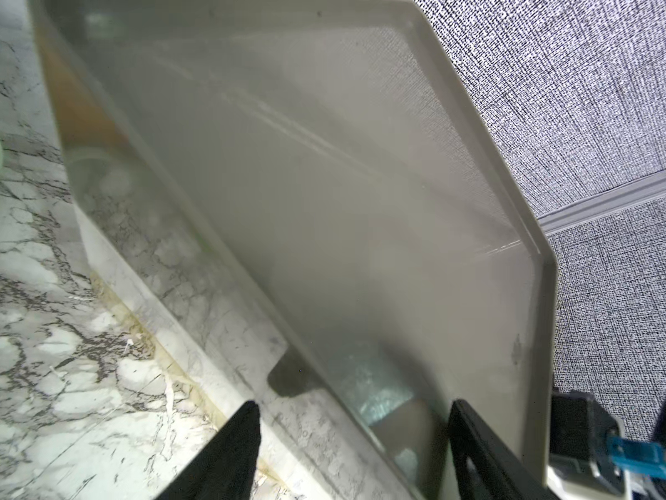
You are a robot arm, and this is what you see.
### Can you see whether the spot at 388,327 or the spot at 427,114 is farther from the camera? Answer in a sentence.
Comparing the spot at 427,114 and the spot at 388,327, the more distant object is the spot at 427,114.

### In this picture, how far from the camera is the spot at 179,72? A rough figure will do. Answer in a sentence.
The estimated depth of the spot at 179,72 from the camera is 7cm.

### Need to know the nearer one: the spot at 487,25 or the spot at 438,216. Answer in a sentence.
In this photo, of the spot at 487,25 and the spot at 438,216, the one closer to the camera is the spot at 438,216.

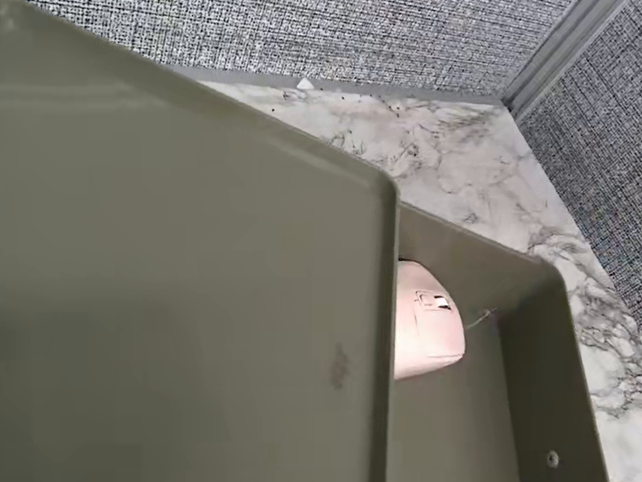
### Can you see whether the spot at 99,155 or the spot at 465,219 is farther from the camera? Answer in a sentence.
Comparing the spot at 465,219 and the spot at 99,155, the more distant object is the spot at 465,219.

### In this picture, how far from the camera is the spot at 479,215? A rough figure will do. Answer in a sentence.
The estimated depth of the spot at 479,215 from the camera is 67cm.

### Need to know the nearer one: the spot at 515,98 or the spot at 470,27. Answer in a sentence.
In this photo, of the spot at 515,98 and the spot at 470,27, the one closer to the camera is the spot at 470,27.

